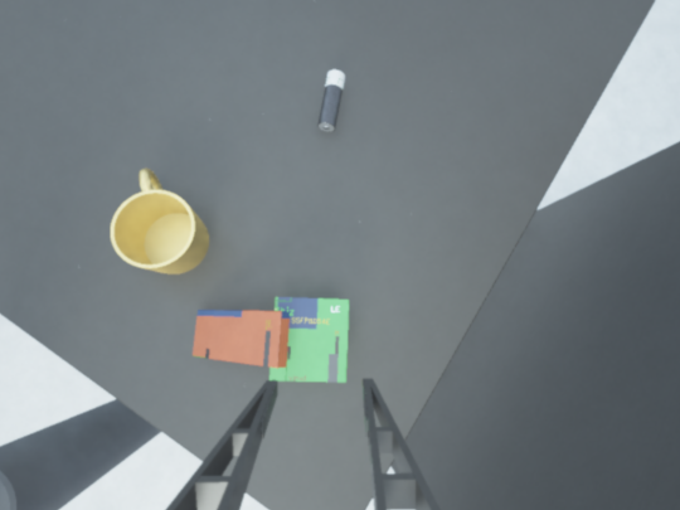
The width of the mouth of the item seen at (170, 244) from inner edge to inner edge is 0.068 m.
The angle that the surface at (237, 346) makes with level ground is 42°.
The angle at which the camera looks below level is 79°.
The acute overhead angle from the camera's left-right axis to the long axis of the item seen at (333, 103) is 80°.
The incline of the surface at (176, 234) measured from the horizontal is 0°.
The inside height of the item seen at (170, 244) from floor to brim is 0.062 m.
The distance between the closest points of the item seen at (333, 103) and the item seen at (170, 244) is 0.169 m.
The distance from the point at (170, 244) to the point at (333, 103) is 0.239 m.
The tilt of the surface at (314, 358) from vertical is 90°.
